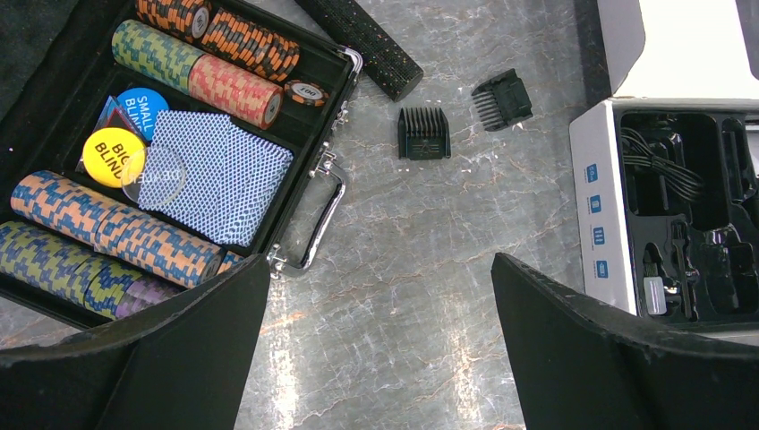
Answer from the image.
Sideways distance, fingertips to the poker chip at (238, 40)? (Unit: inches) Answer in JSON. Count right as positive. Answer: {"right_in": -4.8}
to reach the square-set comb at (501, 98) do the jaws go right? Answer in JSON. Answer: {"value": true}
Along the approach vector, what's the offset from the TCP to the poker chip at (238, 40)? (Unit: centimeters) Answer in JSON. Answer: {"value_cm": 24.2}
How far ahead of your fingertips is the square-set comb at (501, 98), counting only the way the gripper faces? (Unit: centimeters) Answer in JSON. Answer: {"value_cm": 24.9}
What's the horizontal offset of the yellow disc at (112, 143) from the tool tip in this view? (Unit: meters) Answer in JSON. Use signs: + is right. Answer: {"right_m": -0.224}
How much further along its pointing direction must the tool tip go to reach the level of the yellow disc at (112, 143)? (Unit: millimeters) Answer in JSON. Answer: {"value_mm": 170}
